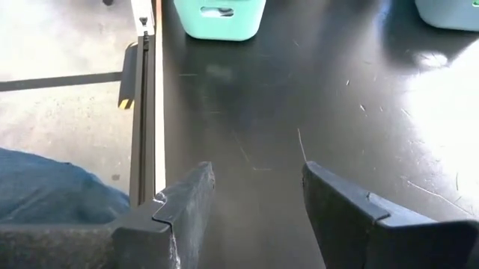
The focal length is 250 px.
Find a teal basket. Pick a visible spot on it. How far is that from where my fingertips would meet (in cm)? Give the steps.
Where the fingertips would meet: at (263, 176), depth: about 10.9 cm
Teal basket: at (225, 19), depth: about 25.3 cm
Forward = object depth - fingertip depth = 25.3 - 10.9 = 14.4 cm
Right of the fingertips: about -2.5 cm
Down from the fingertips: about -13.8 cm
Straight-line distance = sqrt(forward^2 + right^2 + down^2) = sqrt(14.4^2 + (-2.5)^2 + (-13.8)^2) = 20.1 cm
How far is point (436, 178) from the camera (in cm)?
20.1
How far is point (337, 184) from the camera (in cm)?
8.2
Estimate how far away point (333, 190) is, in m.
0.08
